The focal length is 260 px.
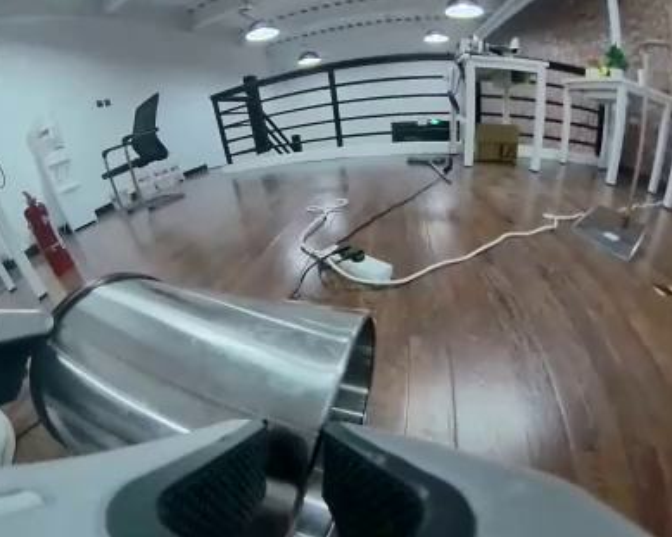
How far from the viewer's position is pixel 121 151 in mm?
2568

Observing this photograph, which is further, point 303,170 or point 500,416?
point 303,170

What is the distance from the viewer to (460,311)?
49.9 cm

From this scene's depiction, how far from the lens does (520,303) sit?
50.2 cm

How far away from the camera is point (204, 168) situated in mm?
4250

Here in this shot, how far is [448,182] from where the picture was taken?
4.573 ft

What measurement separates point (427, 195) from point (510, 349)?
914 mm

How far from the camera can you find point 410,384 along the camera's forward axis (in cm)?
36.7

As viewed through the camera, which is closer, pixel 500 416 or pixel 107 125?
pixel 500 416

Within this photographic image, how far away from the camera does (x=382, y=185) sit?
1424mm

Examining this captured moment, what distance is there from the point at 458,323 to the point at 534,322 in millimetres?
161

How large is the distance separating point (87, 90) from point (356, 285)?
3.931 meters

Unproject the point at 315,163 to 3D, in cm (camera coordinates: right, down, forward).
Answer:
(-19.5, -108.8, 260.0)

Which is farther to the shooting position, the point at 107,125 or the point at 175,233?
the point at 107,125

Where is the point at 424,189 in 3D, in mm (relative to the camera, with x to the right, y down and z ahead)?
(447, -401, 1289)

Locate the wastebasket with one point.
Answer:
(192, 354)

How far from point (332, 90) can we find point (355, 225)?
7.539 ft

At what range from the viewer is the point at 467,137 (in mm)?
1663
